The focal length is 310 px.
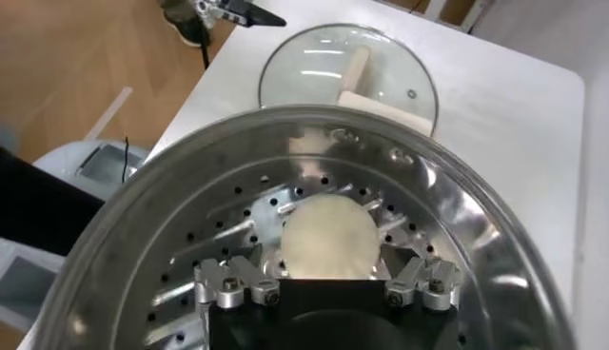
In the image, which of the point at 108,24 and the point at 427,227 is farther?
the point at 108,24

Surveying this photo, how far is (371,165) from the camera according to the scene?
27.4 cm

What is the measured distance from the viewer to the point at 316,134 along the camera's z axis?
25.0 cm

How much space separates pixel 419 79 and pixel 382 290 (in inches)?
17.58

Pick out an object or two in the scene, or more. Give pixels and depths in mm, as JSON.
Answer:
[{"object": "baozi", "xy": [328, 238], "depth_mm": 217}]

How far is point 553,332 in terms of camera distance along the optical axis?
178 millimetres

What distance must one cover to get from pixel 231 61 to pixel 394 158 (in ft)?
1.23

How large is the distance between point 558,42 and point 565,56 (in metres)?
0.08

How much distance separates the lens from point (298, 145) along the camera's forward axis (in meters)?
0.27

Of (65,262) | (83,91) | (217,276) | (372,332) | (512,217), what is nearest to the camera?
(372,332)

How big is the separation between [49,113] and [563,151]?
1.70 meters

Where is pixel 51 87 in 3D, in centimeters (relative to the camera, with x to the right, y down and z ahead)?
(-110.3, -38.0, 133.0)

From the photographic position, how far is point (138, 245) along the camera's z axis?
0.23m

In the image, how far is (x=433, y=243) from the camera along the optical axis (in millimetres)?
260

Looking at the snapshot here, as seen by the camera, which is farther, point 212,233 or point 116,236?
point 212,233

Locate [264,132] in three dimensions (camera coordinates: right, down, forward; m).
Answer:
(-0.033, -0.033, 0.234)

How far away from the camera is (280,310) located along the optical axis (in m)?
0.14

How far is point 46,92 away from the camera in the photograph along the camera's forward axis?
51.97 inches
